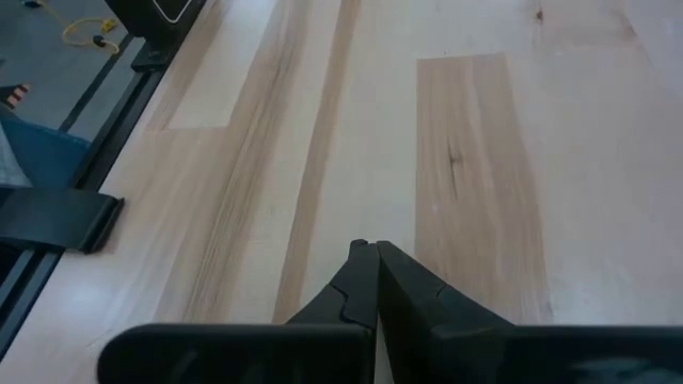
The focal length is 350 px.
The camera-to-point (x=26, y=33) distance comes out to 217.9cm.
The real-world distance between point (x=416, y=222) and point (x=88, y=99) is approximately 202.6cm.
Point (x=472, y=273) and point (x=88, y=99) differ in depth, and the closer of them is point (x=472, y=273).
